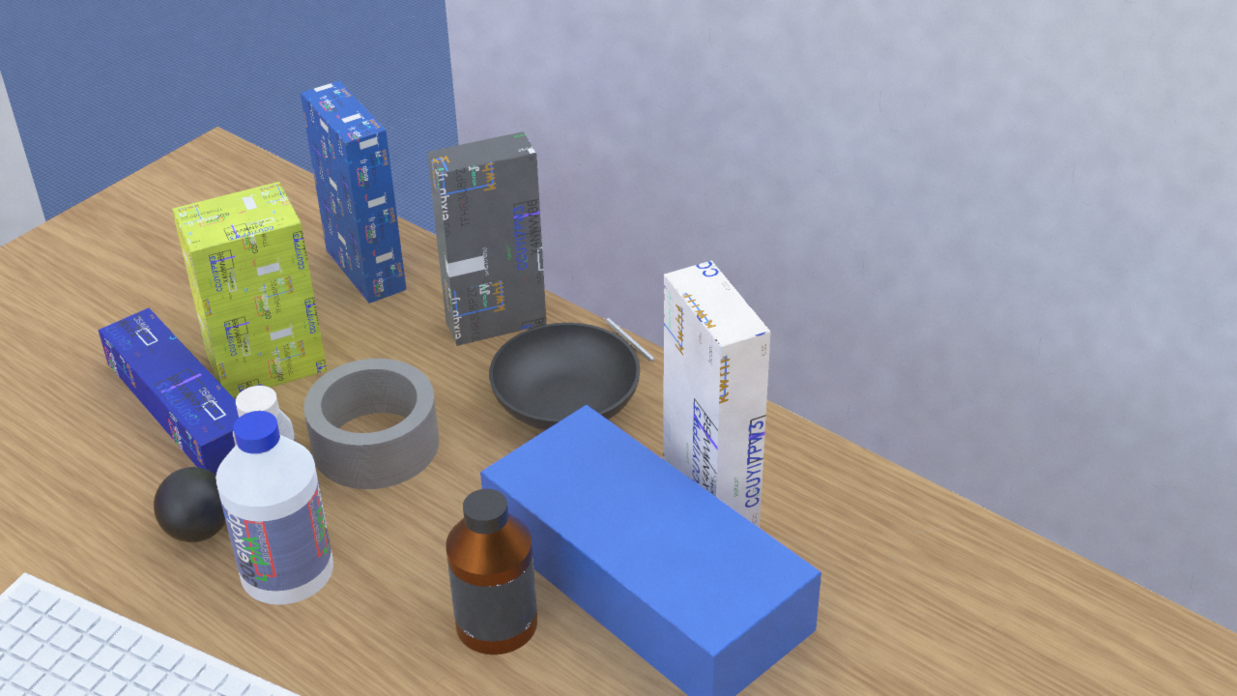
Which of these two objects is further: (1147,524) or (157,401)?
(1147,524)

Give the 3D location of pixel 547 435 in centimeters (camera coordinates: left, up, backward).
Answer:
(5.4, -6.6, -121.8)

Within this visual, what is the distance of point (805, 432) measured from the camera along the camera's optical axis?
130.8cm

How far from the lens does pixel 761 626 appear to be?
1083 mm

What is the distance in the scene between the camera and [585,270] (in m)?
2.00

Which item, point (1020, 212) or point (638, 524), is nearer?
point (638, 524)

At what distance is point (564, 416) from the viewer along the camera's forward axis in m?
1.32

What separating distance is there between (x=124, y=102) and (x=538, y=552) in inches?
82.81

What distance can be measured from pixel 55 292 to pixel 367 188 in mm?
325

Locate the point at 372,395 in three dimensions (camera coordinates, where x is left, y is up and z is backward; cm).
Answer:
(20.2, -3.9, -132.2)

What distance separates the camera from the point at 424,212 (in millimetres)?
2714

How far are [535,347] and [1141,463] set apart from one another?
2.086ft

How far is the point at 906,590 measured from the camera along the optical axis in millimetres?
1178

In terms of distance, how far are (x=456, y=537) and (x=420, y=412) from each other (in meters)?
0.19

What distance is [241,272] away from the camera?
1.28 m

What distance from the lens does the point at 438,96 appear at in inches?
118.09

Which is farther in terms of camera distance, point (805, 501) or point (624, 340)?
point (624, 340)
